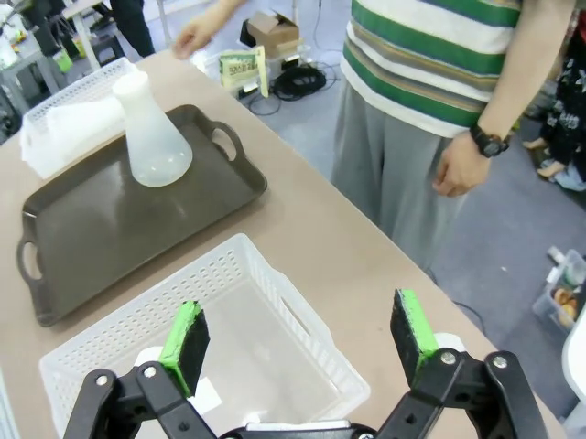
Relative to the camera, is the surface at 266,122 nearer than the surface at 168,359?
Nope
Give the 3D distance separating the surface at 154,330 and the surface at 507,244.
1.53 metres
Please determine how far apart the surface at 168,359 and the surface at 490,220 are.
1.65 metres
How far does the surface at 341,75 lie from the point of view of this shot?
2.21 metres
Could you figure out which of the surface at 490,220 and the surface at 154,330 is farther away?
The surface at 490,220
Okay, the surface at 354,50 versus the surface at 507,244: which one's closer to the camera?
The surface at 354,50
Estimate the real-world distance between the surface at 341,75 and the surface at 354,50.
1.84 metres
